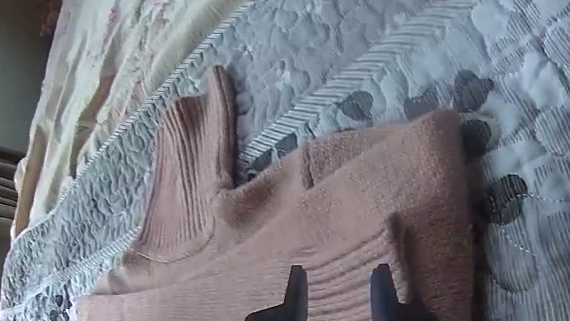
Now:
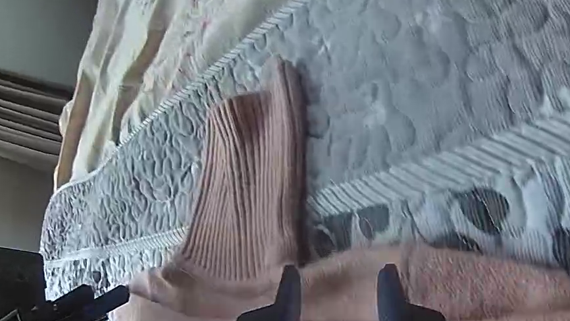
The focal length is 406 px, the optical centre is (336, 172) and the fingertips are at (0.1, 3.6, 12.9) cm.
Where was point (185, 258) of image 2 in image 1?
[142, 243]
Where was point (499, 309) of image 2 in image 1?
[370, 144]
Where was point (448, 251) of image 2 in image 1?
[334, 134]
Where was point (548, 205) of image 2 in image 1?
[397, 87]
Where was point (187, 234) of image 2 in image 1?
[142, 227]
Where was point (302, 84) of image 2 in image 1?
[232, 81]
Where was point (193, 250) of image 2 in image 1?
[149, 235]
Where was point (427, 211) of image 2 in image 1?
[321, 123]
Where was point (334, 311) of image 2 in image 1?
[261, 217]
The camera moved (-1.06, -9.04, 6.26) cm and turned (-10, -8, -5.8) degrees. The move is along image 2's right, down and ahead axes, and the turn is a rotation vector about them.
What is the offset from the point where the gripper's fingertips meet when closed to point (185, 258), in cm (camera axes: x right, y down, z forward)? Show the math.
In image 1: (142, 243)
Lens distortion: large, but it mostly cancels out here
Without the rotation = (142, 243) rotated by (10, 8, 5.8) degrees = (207, 154)
Disparity in y = 154 − 258 = -104 px
Pixels from centre = 154 − 172 = -18 px
Depth = (focal length × move down − pixels from centre × move ahead) ÷ disparity = (406 × (-9.04) − (-18) × 6.26) ÷ (-104) = (-3670.24 − (-112.68)) ÷ (-104) = -3557.56 ÷ (-104) = 34.2 cm
Right of the camera ≈ -13.6 cm
Down from the camera ≈ 7.7 cm
From the fingertips = (right, down, depth) − fingertips = (-13.6, 7.7, 34.2) − (0.1, 3.6, 12.9) = (-13.7, 4.1, 21.3) cm
Is that point where the fingertips would close? no
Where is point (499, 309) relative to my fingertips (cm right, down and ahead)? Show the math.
In image 1: (370, 144)
Lens distortion: large, but it mostly cancels out here
Without the rotation = (370, 144) rotated by (10, 8, 5.8) degrees = (436, 76)
Disparity in y = 76 − 309 = -233 px
Pixels from centre = 76 − 172 = -96 px
Depth = (focal length × move down − pixels from centre × move ahead) ÷ disparity = (406 × (-9.04) − (-96) × 6.26) ÷ (-233) = (-3670.24 − (-600.96)) ÷ (-233) = -3069.28 ÷ (-233) = 13.2 cm
Right of the camera ≈ 5.9 cm
Down from the camera ≈ 4.9 cm
From the fingertips = (right, down, depth) − fingertips = (5.9, 4.9, 13.2) − (0.1, 3.6, 12.9) = (5.8, 1.3, 0.3) cm
Is that point where the fingertips would close? no
